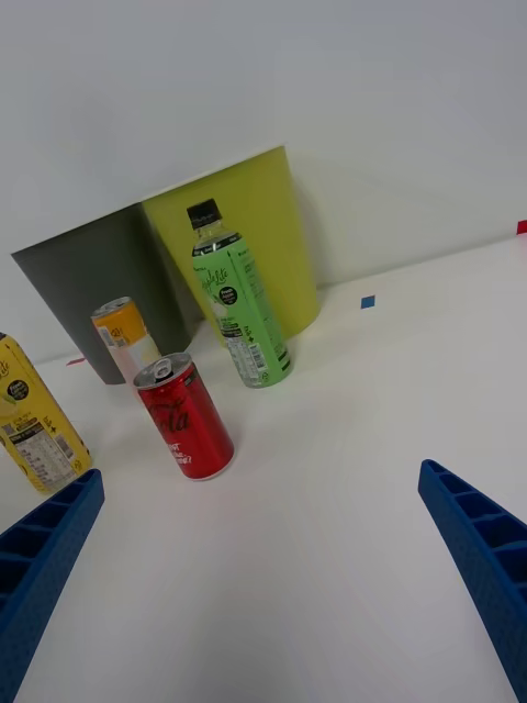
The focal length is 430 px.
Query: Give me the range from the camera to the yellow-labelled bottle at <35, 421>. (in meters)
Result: The distance between the lens and the yellow-labelled bottle at <35, 421> is 0.420 meters.
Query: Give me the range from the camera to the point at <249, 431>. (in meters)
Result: The distance between the lens and the point at <249, 431> is 0.427 meters.
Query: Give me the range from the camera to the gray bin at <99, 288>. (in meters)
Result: The distance between the lens and the gray bin at <99, 288> is 0.572 meters.
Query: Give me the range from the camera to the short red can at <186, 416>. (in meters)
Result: The distance between the lens and the short red can at <186, 416> is 0.350 meters.
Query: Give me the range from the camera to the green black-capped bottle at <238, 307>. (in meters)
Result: The distance between the lens and the green black-capped bottle at <238, 307> is 0.446 meters.
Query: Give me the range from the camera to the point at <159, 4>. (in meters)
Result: The distance between the lens and the point at <159, 4> is 0.548 meters.
